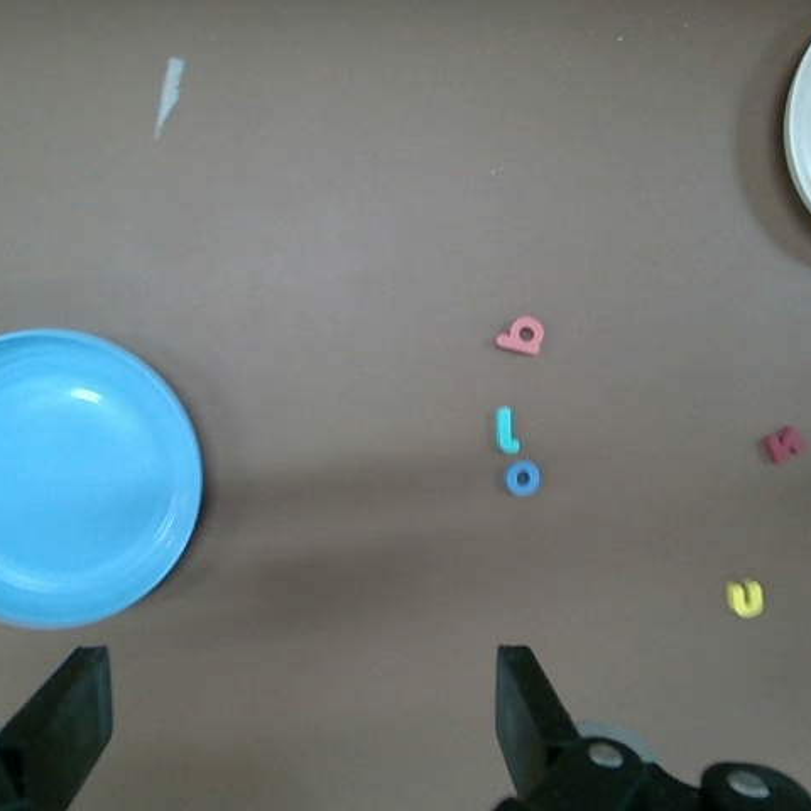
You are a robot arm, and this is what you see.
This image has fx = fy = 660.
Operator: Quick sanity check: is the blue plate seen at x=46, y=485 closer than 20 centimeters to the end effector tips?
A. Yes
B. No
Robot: B
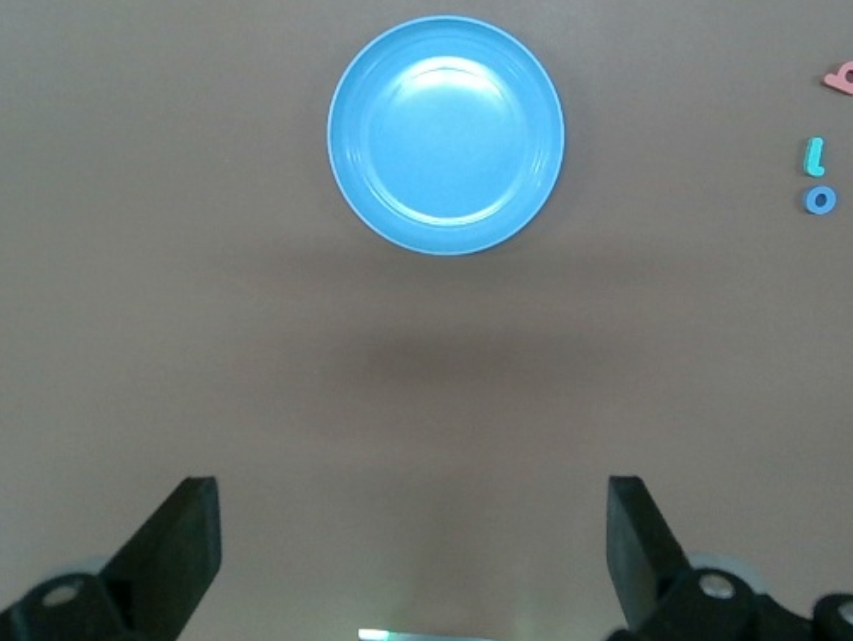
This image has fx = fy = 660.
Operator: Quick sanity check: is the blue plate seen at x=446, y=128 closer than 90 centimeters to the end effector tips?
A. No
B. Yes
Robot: B
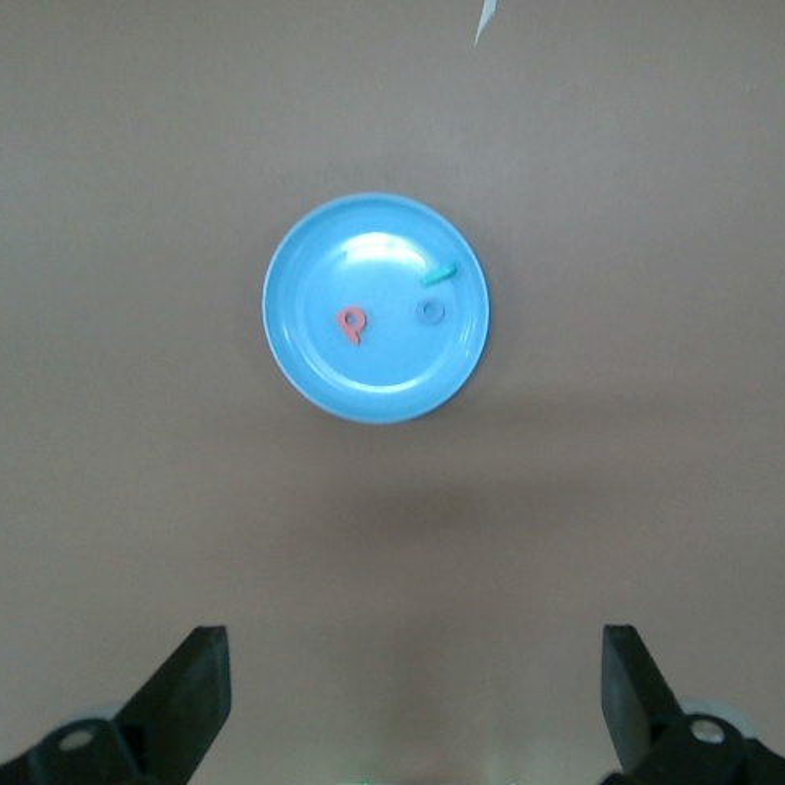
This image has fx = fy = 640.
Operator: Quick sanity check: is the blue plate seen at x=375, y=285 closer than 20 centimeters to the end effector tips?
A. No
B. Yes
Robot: A
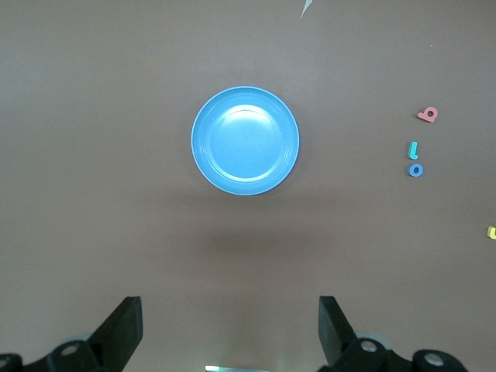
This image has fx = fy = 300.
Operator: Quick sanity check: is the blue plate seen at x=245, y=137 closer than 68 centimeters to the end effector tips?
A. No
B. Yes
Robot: B
